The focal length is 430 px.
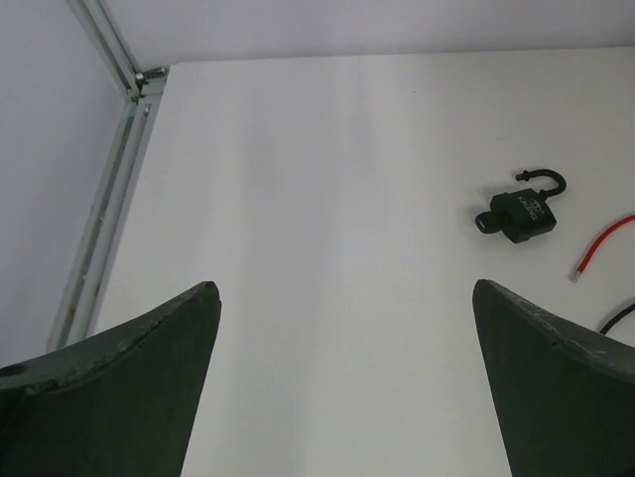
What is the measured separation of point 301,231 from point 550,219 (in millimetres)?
267

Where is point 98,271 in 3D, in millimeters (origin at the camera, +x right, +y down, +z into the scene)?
(-245, 37, 500)

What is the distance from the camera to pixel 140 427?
0.317 feet

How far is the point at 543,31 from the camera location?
0.59 metres

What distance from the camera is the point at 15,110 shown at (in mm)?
452

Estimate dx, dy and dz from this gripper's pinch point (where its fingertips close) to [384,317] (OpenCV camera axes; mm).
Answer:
(56, 59, 266)

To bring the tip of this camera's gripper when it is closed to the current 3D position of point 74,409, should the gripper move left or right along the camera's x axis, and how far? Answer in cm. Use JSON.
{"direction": "left", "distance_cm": 5.1}

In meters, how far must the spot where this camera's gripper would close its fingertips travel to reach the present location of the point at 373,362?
0.27

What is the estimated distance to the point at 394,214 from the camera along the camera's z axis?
47.8 centimetres

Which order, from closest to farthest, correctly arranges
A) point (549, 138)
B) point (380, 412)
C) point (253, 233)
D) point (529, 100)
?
point (380, 412)
point (253, 233)
point (549, 138)
point (529, 100)

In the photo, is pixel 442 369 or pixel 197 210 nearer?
pixel 442 369

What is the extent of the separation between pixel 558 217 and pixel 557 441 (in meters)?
0.43

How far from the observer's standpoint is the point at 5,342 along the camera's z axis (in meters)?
0.43

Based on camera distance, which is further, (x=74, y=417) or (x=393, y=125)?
(x=393, y=125)

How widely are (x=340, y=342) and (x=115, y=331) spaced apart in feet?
1.05

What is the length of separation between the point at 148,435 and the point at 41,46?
53.8cm

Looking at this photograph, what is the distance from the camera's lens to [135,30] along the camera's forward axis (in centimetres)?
61.3

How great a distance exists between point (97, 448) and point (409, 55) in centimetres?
65.0

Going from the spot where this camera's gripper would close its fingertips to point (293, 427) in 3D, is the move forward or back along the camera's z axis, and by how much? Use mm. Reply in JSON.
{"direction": "forward", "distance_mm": 223}

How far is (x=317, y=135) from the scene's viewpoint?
550mm

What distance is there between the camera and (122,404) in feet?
0.29

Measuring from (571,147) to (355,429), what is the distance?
0.42 metres

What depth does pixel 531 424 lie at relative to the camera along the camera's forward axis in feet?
0.32

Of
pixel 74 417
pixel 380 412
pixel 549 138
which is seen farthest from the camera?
pixel 549 138

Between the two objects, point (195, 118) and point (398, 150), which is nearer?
point (398, 150)

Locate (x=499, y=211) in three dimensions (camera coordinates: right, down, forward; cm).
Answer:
(19.7, -3.0, 44.5)

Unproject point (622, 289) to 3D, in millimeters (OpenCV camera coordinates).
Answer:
(309, 52, 405)
